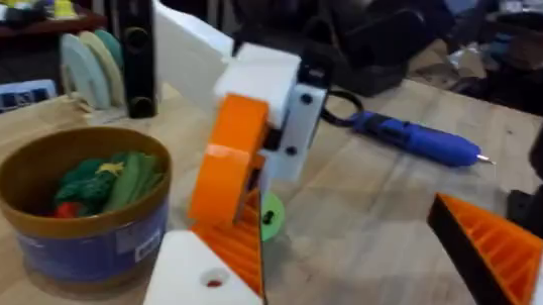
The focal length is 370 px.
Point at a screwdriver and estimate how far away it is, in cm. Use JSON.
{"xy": [433, 144], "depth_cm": 56.3}
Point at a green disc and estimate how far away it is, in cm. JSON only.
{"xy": [272, 220], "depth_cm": 39.7}
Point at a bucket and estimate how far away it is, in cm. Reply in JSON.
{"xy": [90, 251], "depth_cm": 27.5}
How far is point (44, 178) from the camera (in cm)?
34.7
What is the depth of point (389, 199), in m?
0.489
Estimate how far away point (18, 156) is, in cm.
31.8
